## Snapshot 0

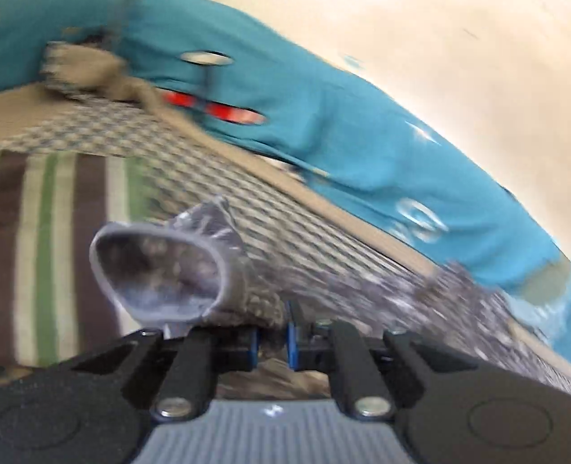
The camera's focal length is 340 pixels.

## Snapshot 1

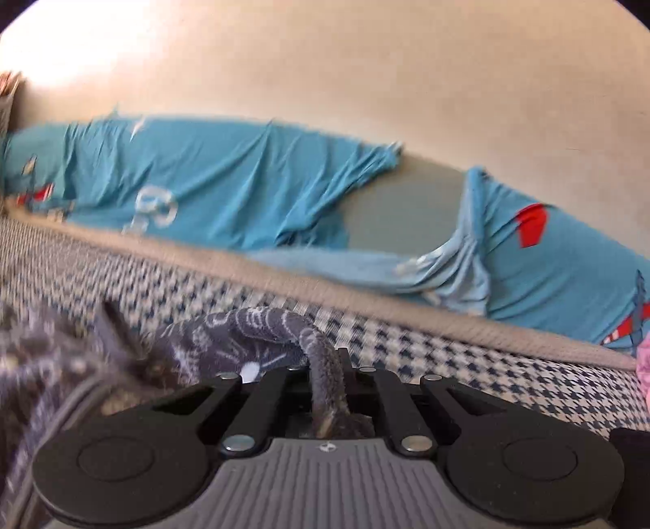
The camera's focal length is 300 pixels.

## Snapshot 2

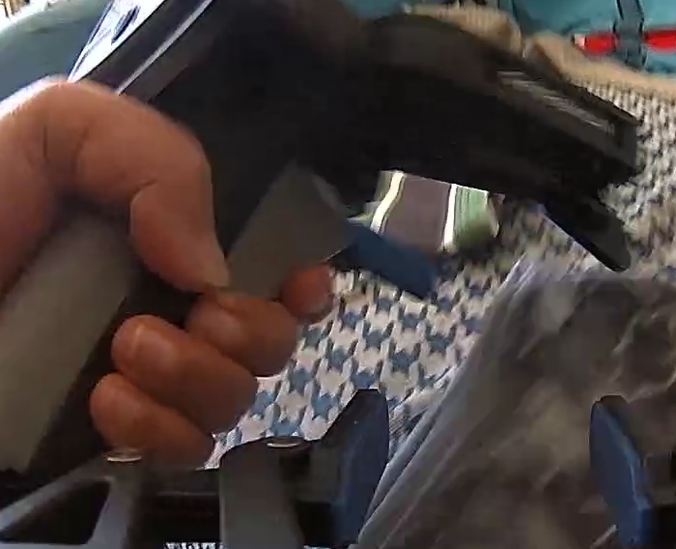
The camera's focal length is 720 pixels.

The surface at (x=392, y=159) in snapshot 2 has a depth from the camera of 21.5 centimetres.
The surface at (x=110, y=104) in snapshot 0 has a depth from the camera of 38.6 centimetres.
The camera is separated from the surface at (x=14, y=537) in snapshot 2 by 7.2 centimetres.
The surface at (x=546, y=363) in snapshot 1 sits 29.1 centimetres from the camera.
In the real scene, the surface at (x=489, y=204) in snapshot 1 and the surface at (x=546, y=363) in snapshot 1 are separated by 20.6 centimetres, point to point.
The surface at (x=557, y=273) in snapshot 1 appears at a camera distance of 30.5 centimetres.
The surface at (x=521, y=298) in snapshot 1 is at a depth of 31.8 centimetres.
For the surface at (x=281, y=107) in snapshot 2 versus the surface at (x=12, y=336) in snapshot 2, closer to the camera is the surface at (x=12, y=336) in snapshot 2.
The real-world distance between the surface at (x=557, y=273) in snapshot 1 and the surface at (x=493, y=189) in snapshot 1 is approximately 13.9 centimetres.
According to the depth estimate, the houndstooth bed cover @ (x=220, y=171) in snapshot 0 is 40.2 centimetres from the camera.
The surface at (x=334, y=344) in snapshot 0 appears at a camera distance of 8.9 centimetres.
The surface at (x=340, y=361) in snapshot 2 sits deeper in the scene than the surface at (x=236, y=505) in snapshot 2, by 25.7 centimetres.
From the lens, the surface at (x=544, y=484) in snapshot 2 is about 21.4 centimetres away.
